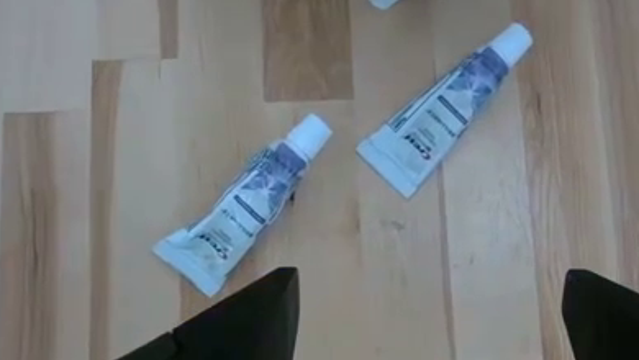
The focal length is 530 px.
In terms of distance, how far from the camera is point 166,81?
0.943 feet

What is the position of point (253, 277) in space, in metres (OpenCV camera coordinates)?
(-0.032, 0.049, 0.268)

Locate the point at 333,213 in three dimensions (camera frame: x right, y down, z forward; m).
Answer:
(0.008, 0.017, 0.270)

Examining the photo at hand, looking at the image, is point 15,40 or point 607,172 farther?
point 15,40

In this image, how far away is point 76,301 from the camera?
271mm

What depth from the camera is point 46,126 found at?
0.943 ft

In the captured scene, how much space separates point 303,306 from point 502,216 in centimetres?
11.0

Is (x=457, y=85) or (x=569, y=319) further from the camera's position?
(x=457, y=85)

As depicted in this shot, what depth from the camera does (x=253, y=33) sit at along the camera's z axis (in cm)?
28.9

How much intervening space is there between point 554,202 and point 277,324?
215mm

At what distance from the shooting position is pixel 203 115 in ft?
0.929

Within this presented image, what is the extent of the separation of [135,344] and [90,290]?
0.113 feet

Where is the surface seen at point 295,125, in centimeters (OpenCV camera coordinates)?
(-1.1, -2.8, 27.9)

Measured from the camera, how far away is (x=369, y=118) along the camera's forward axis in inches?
10.91

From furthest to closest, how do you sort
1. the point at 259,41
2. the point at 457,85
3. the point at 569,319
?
the point at 259,41, the point at 457,85, the point at 569,319

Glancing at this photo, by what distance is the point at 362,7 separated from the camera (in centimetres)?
28.8

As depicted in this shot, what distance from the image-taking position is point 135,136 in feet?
0.930

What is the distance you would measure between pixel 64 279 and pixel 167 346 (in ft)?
0.744

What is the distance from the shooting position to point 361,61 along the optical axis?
0.282 metres

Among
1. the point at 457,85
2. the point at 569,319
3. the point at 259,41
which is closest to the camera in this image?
the point at 569,319

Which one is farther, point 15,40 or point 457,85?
point 15,40

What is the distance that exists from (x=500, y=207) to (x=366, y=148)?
0.075m

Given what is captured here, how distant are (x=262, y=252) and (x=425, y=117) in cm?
10.6
